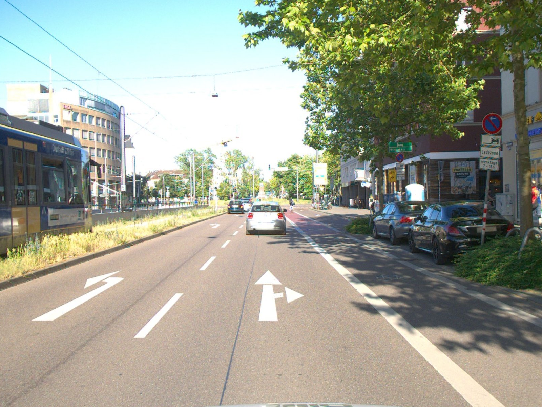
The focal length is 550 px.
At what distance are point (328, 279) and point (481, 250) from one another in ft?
10.8

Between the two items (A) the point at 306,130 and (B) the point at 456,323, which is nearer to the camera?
(B) the point at 456,323

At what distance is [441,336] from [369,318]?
1.08 m

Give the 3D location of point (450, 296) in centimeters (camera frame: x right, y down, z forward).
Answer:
(289, 142, 878)

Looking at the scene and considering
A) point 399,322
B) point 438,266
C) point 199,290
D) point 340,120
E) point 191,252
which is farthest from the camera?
point 340,120

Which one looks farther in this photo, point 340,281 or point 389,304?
point 340,281

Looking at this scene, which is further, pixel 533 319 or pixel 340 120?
pixel 340 120

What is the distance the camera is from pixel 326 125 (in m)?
29.2

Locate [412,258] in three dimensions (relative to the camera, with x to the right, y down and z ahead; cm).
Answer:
(389, 143, 1492)

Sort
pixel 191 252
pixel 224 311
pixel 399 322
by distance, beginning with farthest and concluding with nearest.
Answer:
pixel 191 252, pixel 224 311, pixel 399 322

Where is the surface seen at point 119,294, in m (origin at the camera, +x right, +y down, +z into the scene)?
(-2.39, 1.37, 8.67)

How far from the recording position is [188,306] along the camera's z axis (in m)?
7.86

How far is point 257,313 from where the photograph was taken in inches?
289

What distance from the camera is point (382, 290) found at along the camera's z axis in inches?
368

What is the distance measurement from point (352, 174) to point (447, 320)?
2794 inches

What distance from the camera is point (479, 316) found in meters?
7.24

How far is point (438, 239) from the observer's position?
13245mm

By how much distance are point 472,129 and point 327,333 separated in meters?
35.0

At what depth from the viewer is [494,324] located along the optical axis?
22.3 ft

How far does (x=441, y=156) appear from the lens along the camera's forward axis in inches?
1525

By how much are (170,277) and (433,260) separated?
6962 millimetres

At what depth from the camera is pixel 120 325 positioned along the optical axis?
6.59 metres

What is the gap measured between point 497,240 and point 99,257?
941cm
